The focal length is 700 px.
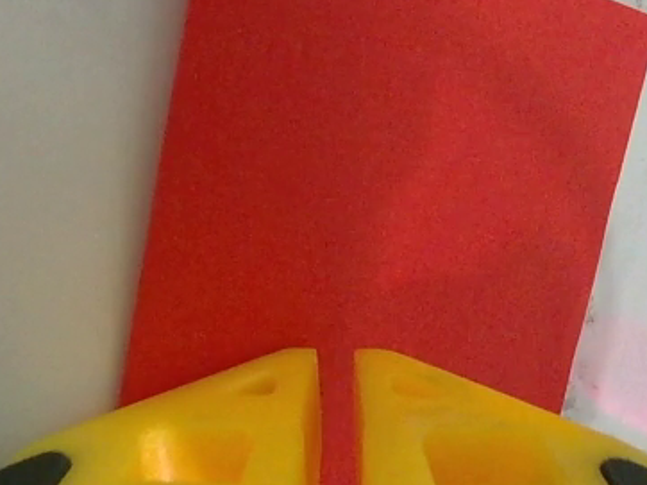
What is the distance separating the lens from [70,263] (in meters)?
0.069

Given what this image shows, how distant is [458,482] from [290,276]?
0.033 metres

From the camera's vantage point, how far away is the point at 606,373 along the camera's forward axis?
15.9cm

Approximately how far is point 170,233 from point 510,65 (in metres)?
0.063

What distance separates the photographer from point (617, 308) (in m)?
0.153

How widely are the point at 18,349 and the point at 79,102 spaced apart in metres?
0.024

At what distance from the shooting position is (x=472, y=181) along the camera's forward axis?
0.114 meters

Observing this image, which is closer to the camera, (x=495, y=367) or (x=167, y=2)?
(x=167, y=2)

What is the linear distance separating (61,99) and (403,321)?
0.219ft

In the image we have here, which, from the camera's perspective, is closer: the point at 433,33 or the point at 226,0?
the point at 226,0

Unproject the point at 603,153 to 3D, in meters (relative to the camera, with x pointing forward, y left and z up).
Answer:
(0.132, -0.053, 0.017)

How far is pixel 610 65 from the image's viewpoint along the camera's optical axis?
124 mm

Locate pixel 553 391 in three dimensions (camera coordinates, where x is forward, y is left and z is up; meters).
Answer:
(0.144, -0.046, -0.030)

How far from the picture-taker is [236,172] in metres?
0.081

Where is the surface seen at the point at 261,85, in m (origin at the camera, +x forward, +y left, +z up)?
(0.079, 0.007, 0.018)

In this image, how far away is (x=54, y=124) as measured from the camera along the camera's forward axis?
0.063 m

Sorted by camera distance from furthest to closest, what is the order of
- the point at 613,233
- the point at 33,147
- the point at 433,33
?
the point at 613,233, the point at 433,33, the point at 33,147

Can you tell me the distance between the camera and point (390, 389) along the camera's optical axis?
0.079 m

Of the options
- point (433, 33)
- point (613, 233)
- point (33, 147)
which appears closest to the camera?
point (33, 147)

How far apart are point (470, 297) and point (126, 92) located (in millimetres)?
75

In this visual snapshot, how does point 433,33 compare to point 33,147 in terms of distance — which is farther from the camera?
point 433,33

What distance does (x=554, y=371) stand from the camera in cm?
14.4

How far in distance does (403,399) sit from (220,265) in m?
0.026
